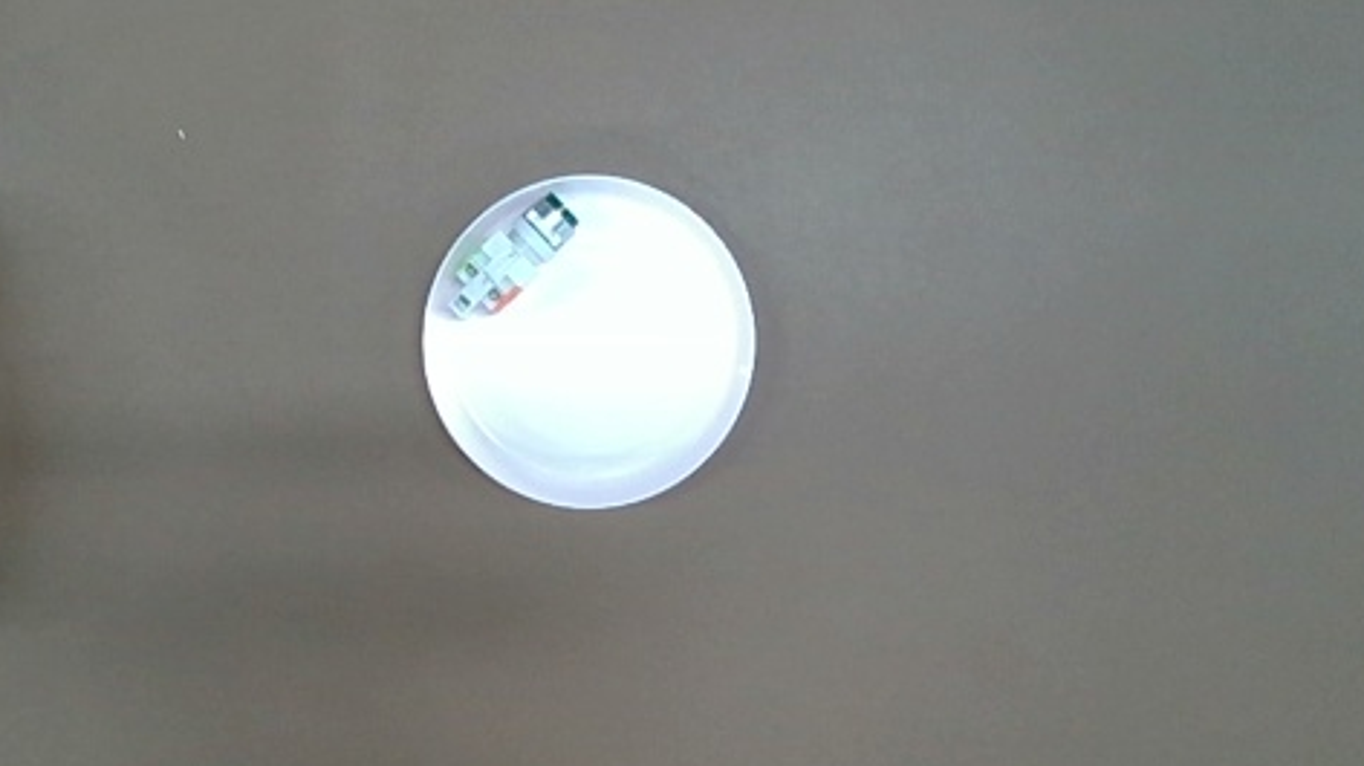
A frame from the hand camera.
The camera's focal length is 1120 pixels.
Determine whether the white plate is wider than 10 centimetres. Yep.
